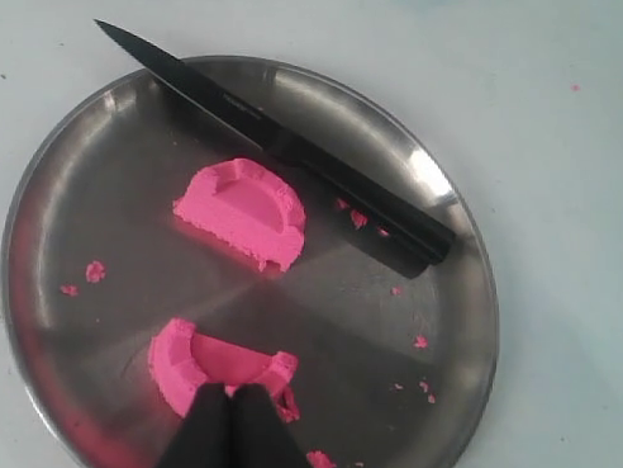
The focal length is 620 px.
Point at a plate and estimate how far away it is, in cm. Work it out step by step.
Position in the image: (393, 405)
Edges: (1, 255), (497, 312)
Size in pixels = √((497 − 1)² + (312 − 255)²) = 499 px
Physical size ≈ 27.1 cm
Distance from the camera = focal length × physical size / size in pixels = 620 × 27.1 / 499 = 33.7 cm
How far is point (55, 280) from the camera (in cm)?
30.5
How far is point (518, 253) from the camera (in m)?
0.40
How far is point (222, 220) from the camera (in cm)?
33.1
